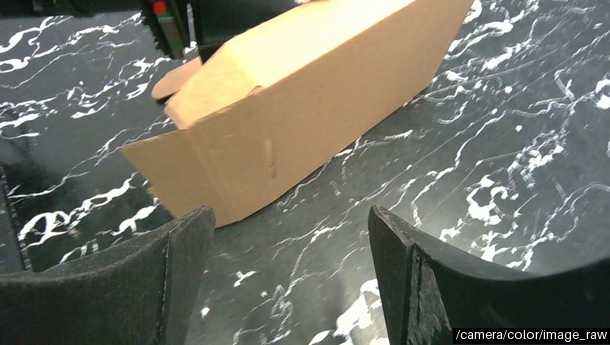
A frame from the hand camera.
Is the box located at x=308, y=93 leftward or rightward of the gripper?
Right

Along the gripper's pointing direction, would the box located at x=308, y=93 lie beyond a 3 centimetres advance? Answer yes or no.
Yes

